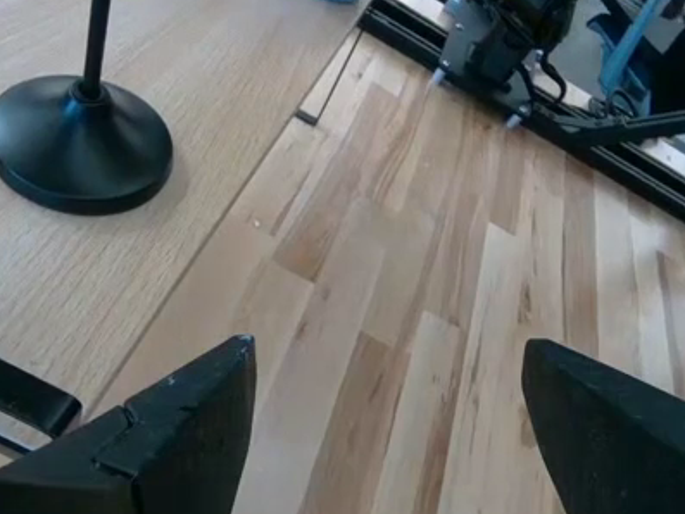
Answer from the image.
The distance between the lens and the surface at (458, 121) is 655mm.
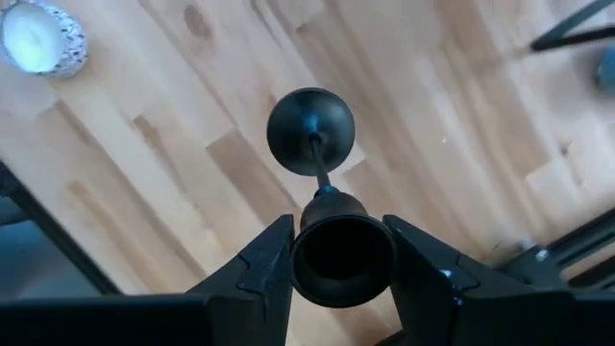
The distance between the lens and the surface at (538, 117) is 321mm.
